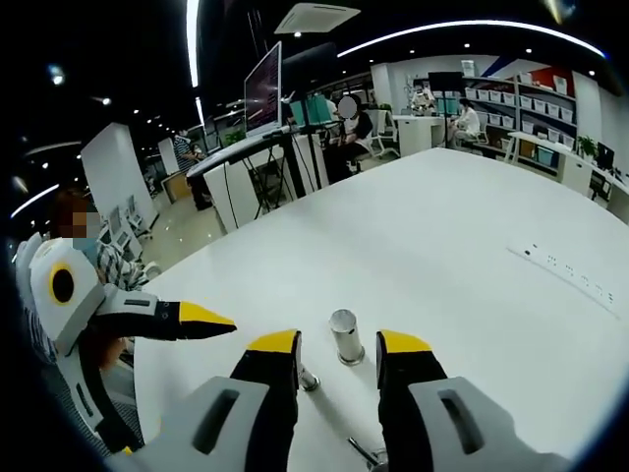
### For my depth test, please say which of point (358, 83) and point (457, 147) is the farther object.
Point (358, 83)

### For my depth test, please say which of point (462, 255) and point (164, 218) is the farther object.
Point (164, 218)

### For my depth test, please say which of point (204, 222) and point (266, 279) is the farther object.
Point (204, 222)

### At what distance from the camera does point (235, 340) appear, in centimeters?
20 centimetres

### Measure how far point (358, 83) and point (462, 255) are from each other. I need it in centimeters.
613 centimetres

